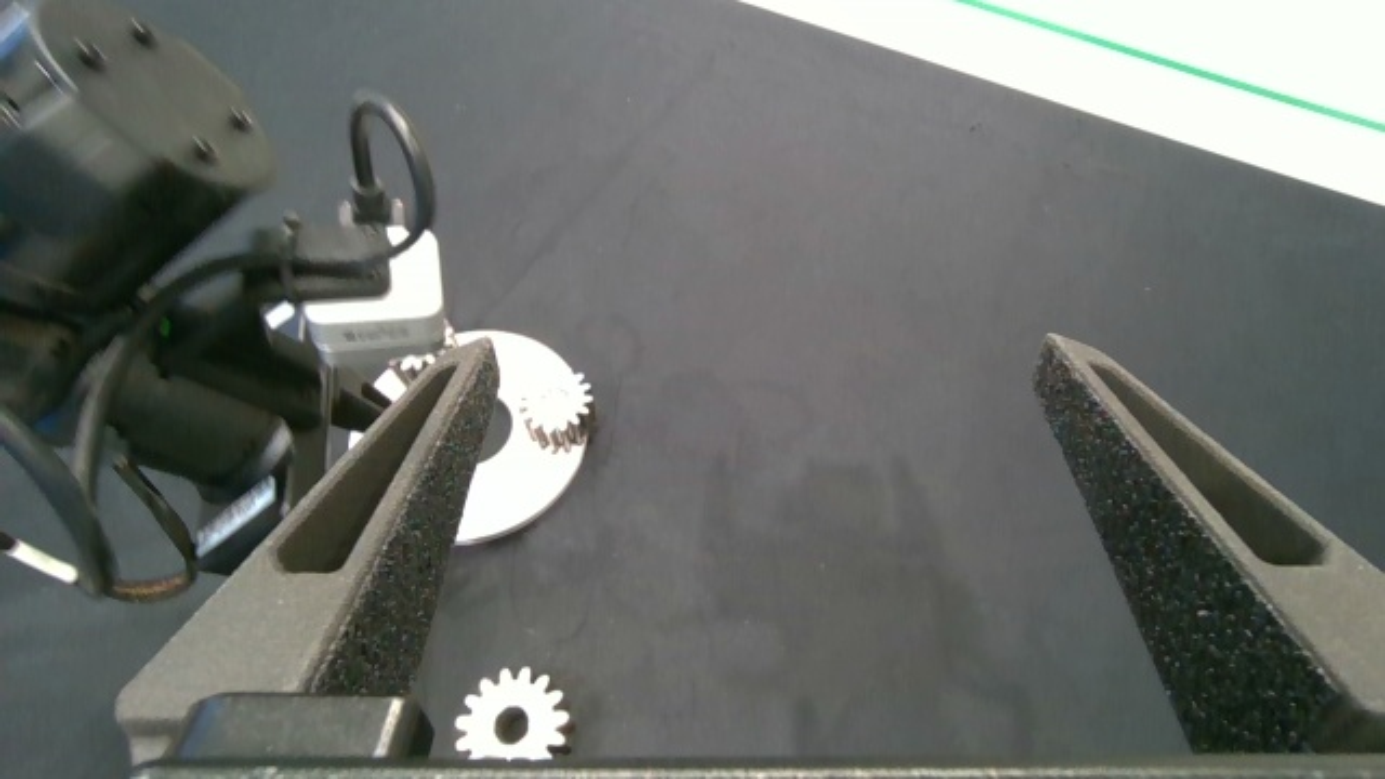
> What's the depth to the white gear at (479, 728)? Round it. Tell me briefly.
Roughly 0.34 meters.
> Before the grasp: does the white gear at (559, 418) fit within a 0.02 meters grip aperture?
No
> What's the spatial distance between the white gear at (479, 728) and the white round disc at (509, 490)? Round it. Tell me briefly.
They're about 0.12 meters apart.
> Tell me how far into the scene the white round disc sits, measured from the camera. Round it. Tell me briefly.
I'd estimate 0.40 meters.
